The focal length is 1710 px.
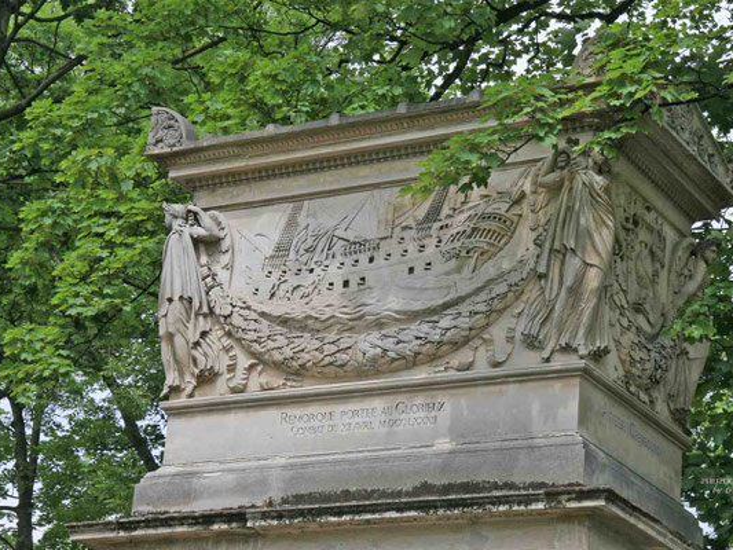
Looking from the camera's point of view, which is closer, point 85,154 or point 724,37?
point 724,37

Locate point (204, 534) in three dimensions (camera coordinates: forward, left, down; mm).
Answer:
(12664, 1198, 1913)

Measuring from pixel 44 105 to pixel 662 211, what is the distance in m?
8.07

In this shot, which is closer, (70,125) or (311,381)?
(311,381)

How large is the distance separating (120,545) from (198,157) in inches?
125

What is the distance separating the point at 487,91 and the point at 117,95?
7.10m

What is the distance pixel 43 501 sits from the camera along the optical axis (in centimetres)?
2442

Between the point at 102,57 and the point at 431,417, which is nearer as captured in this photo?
the point at 431,417

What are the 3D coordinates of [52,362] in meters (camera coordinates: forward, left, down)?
(17.58, 3.21, 0.89)

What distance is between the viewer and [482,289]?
12.5 meters

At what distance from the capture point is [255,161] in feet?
45.0

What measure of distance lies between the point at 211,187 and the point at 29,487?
11.2m

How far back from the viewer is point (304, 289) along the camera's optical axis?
43.6ft

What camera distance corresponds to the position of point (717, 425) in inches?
659

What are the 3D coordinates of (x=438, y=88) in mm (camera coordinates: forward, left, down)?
(18917, -789, -2056)

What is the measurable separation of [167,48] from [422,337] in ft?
24.9

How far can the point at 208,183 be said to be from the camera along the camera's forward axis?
14.0 metres

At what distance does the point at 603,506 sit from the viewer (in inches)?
439

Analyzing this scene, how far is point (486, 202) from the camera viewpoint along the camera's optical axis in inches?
504

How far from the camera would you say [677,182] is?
1341 cm

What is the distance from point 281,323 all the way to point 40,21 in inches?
419
